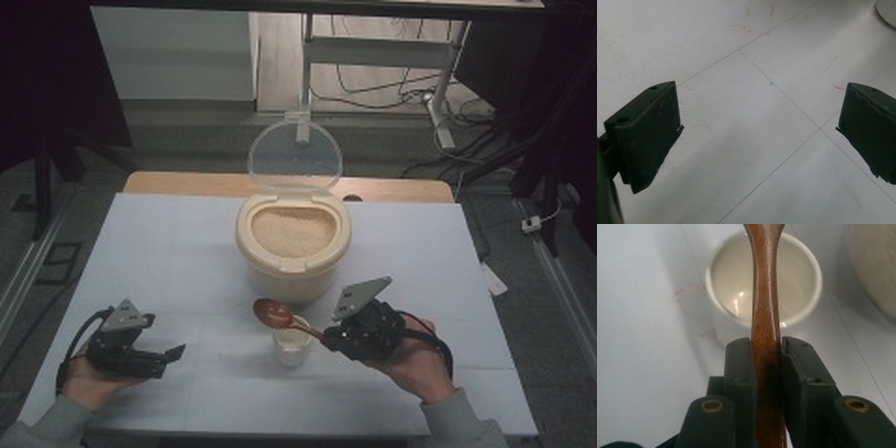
- hey which is further back, the small white cup located at (798,282) or the point at (737,407)
- Between the small white cup located at (798,282) and the point at (737,407), the one lying at greater depth is the small white cup located at (798,282).
- Please give distance of the point at (873,433) from the small white cup located at (798,282).
- The straight-line distance between the point at (873,433) and the small white cup located at (798,282) is 123 millimetres.
- What's the camera's distance to the point at (760,279)?
- The point at (760,279) sits 104 millimetres from the camera.
- Looking at this photo, what's the depth of the point at (804,422)?
- The distance between the camera and the point at (804,422) comes out to 75 millimetres.
- For this photo, is the point at (875,358) or the point at (873,433) closer to the camera?
- Depth-wise, of the point at (875,358) and the point at (873,433), the nearer is the point at (873,433).
- The point at (637,402) — depth?
- In camera coordinates, the point at (637,402) has a depth of 194 millimetres.
- Give me the range from the camera to the point at (853,315).
- The z-distance from the camera to the point at (853,315) is 223 millimetres.
- Find the real distance, not the image one, between the point at (760,279) and the point at (637,402).
- The 3D distance between the point at (760,279) and the point at (637,402) comes to 139 millimetres.
